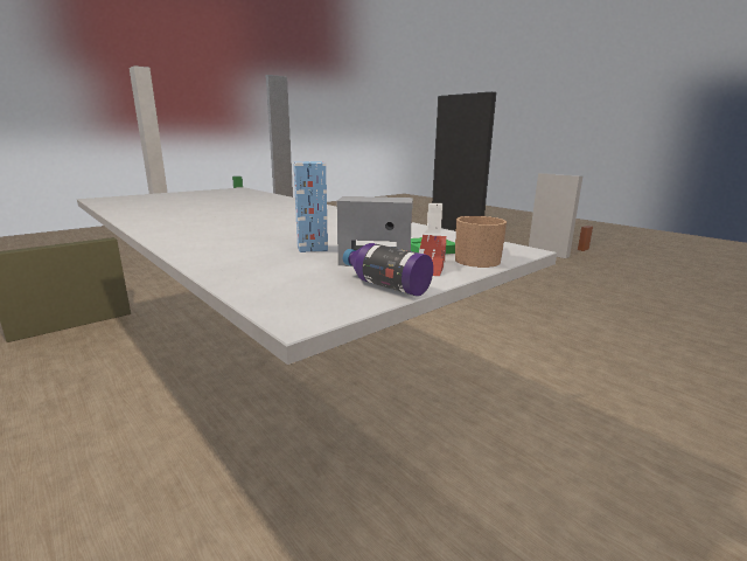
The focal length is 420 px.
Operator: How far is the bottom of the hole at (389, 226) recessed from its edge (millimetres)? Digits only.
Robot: 34
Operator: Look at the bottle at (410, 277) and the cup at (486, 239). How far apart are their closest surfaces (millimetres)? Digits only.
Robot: 168
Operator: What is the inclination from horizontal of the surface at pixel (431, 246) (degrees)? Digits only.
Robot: 36
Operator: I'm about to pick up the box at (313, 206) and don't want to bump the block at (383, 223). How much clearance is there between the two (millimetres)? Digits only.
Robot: 62
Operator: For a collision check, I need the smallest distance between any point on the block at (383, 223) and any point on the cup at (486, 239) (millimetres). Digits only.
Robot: 93
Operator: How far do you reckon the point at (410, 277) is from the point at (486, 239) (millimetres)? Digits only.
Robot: 248
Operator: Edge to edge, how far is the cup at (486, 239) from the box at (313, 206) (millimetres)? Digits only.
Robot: 282
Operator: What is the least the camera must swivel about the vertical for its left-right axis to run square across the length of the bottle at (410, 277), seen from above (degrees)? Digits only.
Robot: 50
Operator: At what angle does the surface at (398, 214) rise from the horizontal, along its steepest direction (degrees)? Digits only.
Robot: 90
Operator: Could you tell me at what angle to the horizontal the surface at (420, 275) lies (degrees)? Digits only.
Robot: 90
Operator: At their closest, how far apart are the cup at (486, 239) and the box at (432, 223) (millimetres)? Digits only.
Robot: 261
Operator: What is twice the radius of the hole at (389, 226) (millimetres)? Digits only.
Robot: 17
